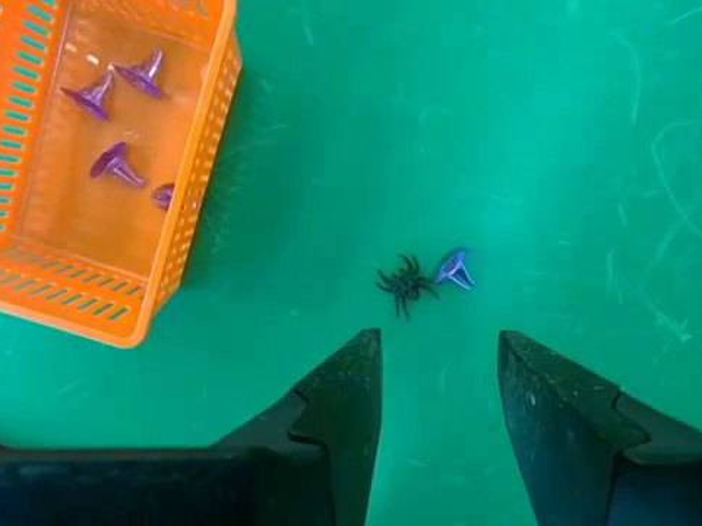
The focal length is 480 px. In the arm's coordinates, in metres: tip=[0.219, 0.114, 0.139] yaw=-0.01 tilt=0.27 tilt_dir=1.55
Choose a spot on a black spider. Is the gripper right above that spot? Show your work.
Black spider: pixel (402, 281)
Where the gripper would land: (418, 282)
Gap right in the image ≈ -0.008 m
Gap up in the image ≈ 0.001 m
Image right, in the arm's axes = (cos(yaw), sin(yaw)) = (cos(-0.01), sin(-0.01)) = (1.000, -0.010)
Image up, in the arm's axes = (-sin(yaw), cos(yaw)) = (0.010, 1.000)
Move = gap right × image right + gap up × image up = -0.008 × (1.000, -0.010) + 0.001 × (0.010, 1.000) = (-0.008, 0.001) m
Goal = tip + move = (0.219, 0.114) + (-0.008, 0.001) = (0.211, 0.115) m
Distance to move = √((-0.008)² + 0.001²) = 0.008 m
Lined up (within 0.02 m)? 0.008 < 0.02, so yes
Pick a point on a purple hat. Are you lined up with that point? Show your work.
Purple hat: pixel (455, 269)
Where the gripper would land: (418, 282)
Gap right in the image ≈ 0.020 m
Gap up in the image ≈ 0.007 m
Image right, in the arm's axes = (cos(yaw), sin(yaw)) = (cos(-0.01), sin(-0.01)) = (1.000, -0.010)
Image up, in the arm's axes = (-sin(yaw), cos(yaw)) = (0.010, 1.000)
Move = gap right × image right + gap up × image up = 0.020 × (1.000, -0.010) + 0.007 × (0.010, 1.000) = (0.020, 0.007) m
Goal = tip + move = (0.219, 0.114) + (0.020, 0.007) = (0.239, 0.121) m
Distance to move = √(0.020² + 0.007²) = 0.021 m
Lined up (within 0.02 m)? 0.021 ≥ 0.02, so no
